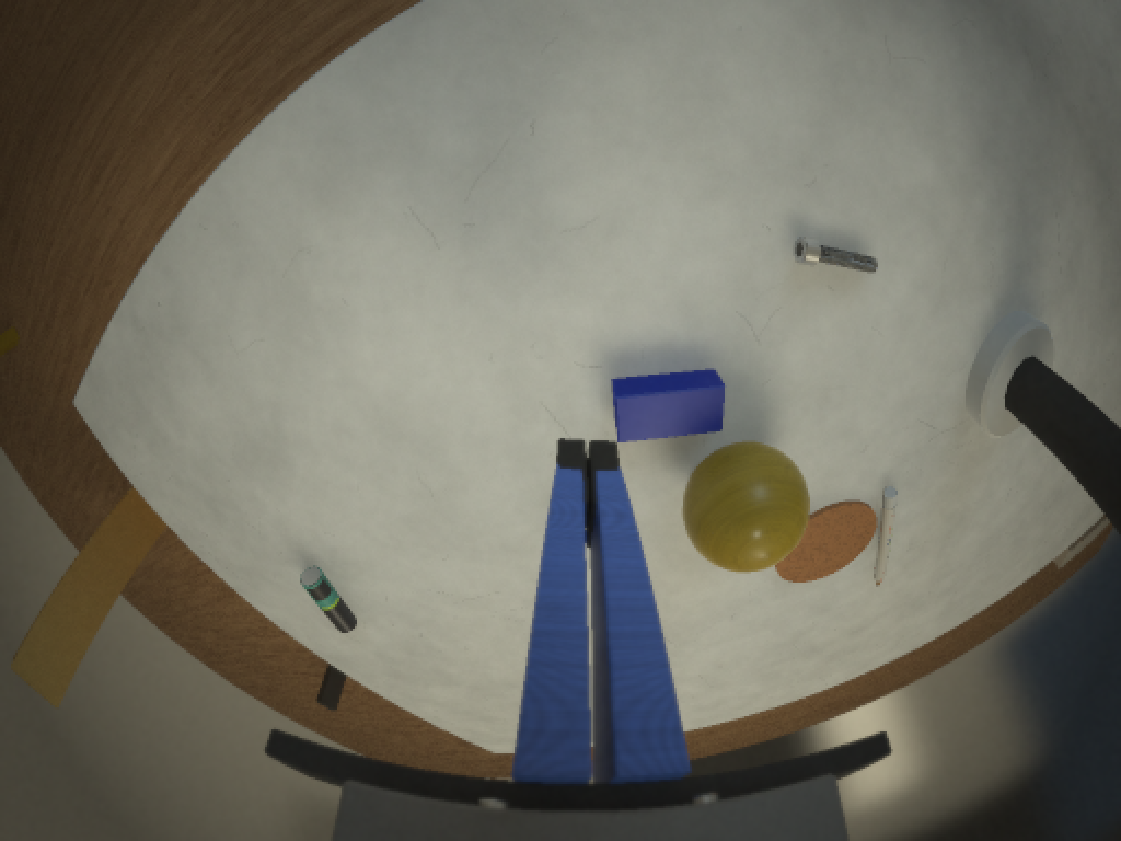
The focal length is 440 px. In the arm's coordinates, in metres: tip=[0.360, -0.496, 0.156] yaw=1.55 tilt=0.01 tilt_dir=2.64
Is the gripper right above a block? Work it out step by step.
Block: at (668, 404)
Going straight down, the gripper lands at: (580, 369)
Gap right in the picture ≈ 0.039 m
Gap up in the picture ≈ -0.005 m
Picture right, in the arm's axes = (cos(yaw), sin(yaw)) = (cos(1.55), sin(1.55)) = (0.021, 1.000)
Picture up, in the arm's axes = (-sin(yaw), cos(yaw)) = (-1.000, 0.021)
Move = gap right × picture right + gap up × picture up = 0.039 × (0.021, 1.000) + (-0.005) × (-1.000, 0.021) = (0.006, 0.039) m
Target = tip + move = (0.360, -0.496) + (0.006, 0.039) = (0.366, -0.457) m
Length of the move = √(0.006² + 0.039²) = 0.039 m
Lined up (within 0.02 m)? 0.039 ≥ 0.02, so no
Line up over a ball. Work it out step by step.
Ball: at (745, 507)
Going straight down, the gripper lands at: (580, 369)
Gap right in the picture ≈ 0.073 m
Gap up in the picture ≈ -0.032 m
Picture right, in the arm's axes = (cos(yaw), sin(yaw)) = (cos(1.55), sin(1.55)) = (0.021, 1.000)
Picture up, in the arm's axes = (-sin(yaw), cos(yaw)) = (-1.000, 0.021)
Move = gap right × picture right + gap up × picture up = 0.073 × (0.021, 1.000) + (-0.032) × (-1.000, 0.021) = (0.034, 0.072) m
Target = tip + move = (0.360, -0.496) + (0.034, 0.072) = (0.394, -0.424) m
Length of the move = √(0.034² + 0.072²) = 0.080 m
Lined up to begin with (within 0.02 m)? 0.080 ≥ 0.02, so no
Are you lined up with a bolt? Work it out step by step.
Bolt: at (815, 252)
Going straight down, the gripper lands at: (580, 369)
Gap right in the picture ≈ 0.096 m
Gap up in the picture ≈ 0.071 m
Picture right, in the arm's axes = (cos(yaw), sin(yaw)) = (cos(1.55), sin(1.55)) = (0.021, 1.000)
Picture up, in the arm's axes = (-sin(yaw), cos(yaw)) = (-1.000, 0.021)
Move = gap right × picture right + gap up × picture up = 0.096 × (0.021, 1.000) + 0.071 × (-1.000, 0.021) = (-0.069, 0.097) m
Target = tip + move = (0.360, -0.496) + (-0.069, 0.097) = (0.291, -0.399) m
Length of the move = √((-0.069)² + 0.097²) = 0.119 m
Lined up (within 0.02 m)? 0.119 ≥ 0.02, so no
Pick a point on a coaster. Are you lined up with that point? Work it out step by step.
Coaster: at (830, 542)
Going straight down, the gripper lands at: (580, 369)
Gap right in the picture ≈ 0.194 m
Gap up in the picture ≈ -0.119 m
Picture right, in the arm's axes = (cos(yaw), sin(yaw)) = (cos(1.55), sin(1.55)) = (0.021, 1.000)
Picture up, in the arm's axes = (-sin(yaw), cos(yaw)) = (-1.000, 0.021)
Move = gap right × picture right + gap up × picture up = 0.194 × (0.021, 1.000) + (-0.119) × (-1.000, 0.021) = (0.123, 0.192) m
Target = tip + move = (0.360, -0.496) + (0.123, 0.192) = (0.483, -0.304) m
Length of the move = √(0.123² + 0.192²) = 0.228 m
Lined up (within 0.02 m)? 0.228 ≥ 0.02, so no
